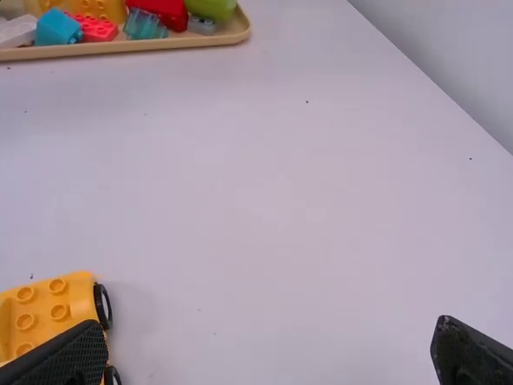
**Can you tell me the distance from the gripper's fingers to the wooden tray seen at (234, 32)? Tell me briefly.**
Something like 0.416 m.

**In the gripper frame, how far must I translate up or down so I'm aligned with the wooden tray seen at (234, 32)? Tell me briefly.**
You'd move 0.090 m up.

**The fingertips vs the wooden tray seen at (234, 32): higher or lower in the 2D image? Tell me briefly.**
In the 2D image, the fingertips appear lower than the wooden tray seen at (234, 32).

